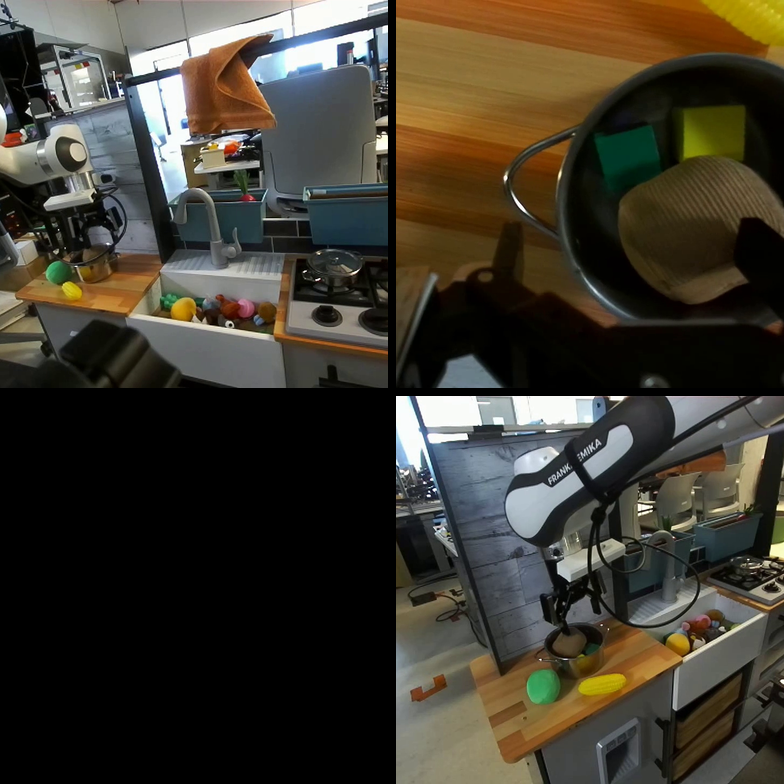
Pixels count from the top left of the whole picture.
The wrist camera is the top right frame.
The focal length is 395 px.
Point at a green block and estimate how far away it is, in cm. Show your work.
Location: (628, 153)
Edge pixels: (600, 167), (658, 153)
Size in the image = √((658 - 600)² + (167 - 153)²) = 60 px
Physical size ≈ 2.9 cm
Distance = focal length × physical size / size in the image = 395 × 2.9 / 60 = 19.1 cm
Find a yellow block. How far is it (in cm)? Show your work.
Location: (713, 129)
Edge pixels: (680, 134), (745, 133)
Size in the image = √((745 - 680)² + (134 - 133)²) = 65 px
Physical size ≈ 3.2 cm
Distance = focal length × physical size / size in the image = 395 × 3.2 / 65 = 19.4 cm
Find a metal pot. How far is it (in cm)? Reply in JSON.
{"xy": [566, 189], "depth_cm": 18.0}
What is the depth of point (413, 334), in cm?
8.8
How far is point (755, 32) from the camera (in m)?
0.202
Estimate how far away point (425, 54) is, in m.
0.240
